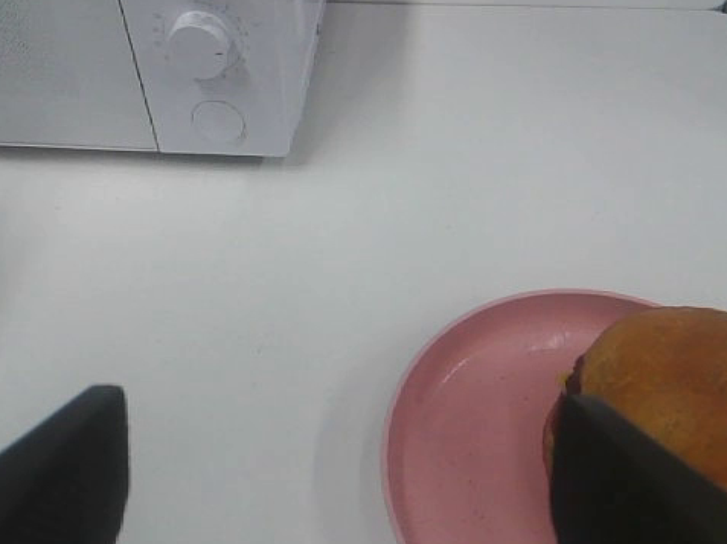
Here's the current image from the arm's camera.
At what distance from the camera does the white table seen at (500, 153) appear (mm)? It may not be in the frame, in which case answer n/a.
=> Approx. 535mm
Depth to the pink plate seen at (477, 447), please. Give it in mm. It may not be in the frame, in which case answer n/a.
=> Approx. 375mm
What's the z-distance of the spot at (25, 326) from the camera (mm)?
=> Approx. 443mm
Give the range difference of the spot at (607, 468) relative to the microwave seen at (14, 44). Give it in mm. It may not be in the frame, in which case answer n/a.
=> Approx. -360mm
